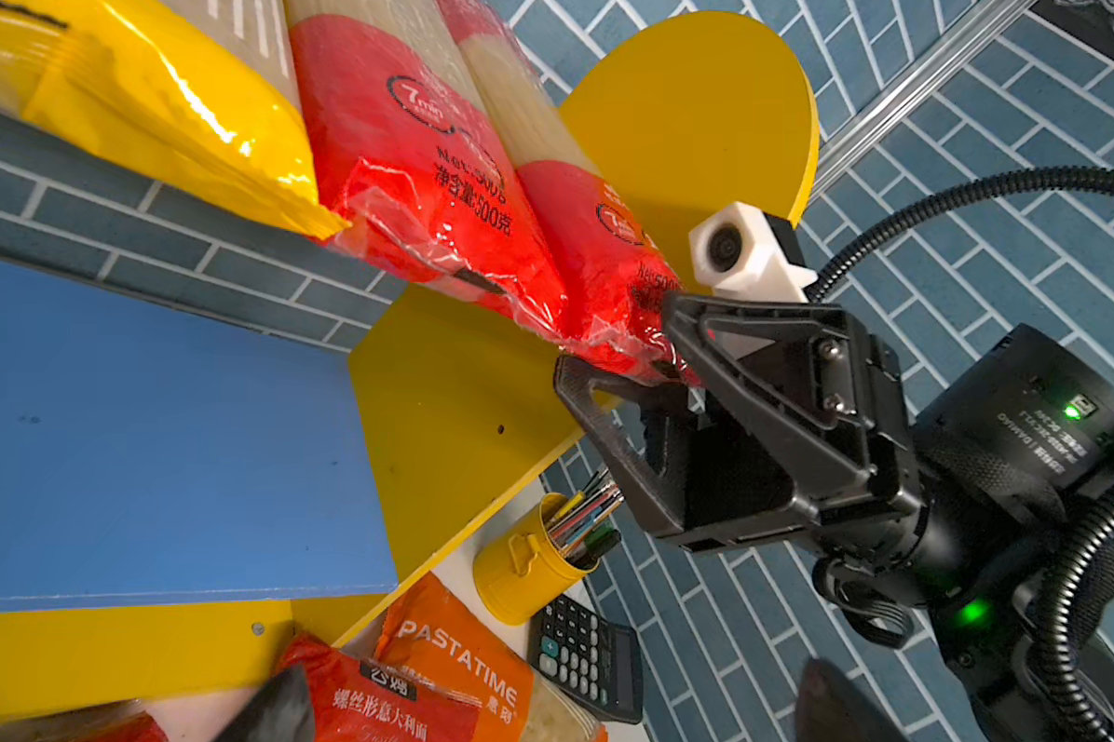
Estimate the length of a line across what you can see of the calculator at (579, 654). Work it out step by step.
Physical size ~ 15.3 cm
Opposite edges: (531, 631), (642, 686)
Size in the image = sqrt((642 - 531)**2 + (686 - 631)**2) = 124 px
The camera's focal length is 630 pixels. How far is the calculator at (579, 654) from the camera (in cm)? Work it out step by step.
Depth = focal length * physical size / size in the image = 630 * 15.3 / 124 = 77.7 cm
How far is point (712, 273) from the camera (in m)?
0.274
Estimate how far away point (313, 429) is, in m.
0.479
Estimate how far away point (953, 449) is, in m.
0.242
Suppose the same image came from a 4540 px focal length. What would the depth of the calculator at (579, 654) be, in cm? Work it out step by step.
Depth = focal length * physical size / size in the image = 4540 * 15.3 / 124 = 560.2 cm
